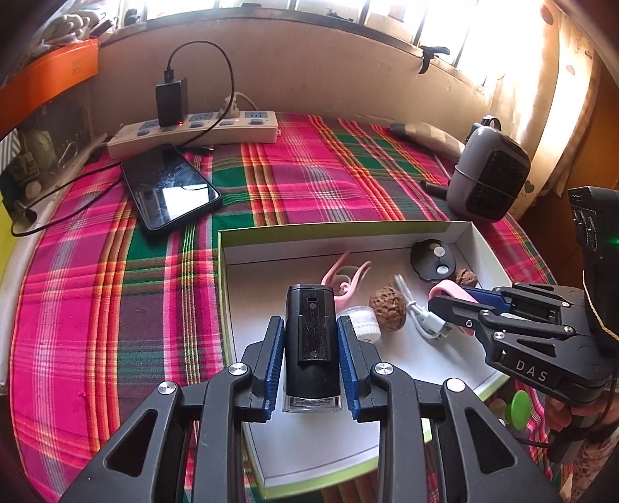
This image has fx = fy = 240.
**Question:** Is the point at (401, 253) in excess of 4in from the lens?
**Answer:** Yes

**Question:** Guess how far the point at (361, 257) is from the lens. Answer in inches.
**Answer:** About 7in

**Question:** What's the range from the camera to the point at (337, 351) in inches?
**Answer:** About 4in

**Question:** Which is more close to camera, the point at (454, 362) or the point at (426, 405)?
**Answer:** The point at (426, 405)

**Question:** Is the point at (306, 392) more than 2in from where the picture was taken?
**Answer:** Yes

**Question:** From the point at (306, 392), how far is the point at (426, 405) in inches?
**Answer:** About 2in

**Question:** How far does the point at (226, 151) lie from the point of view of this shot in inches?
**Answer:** About 10in

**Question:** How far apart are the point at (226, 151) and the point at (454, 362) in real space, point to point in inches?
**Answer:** About 13in

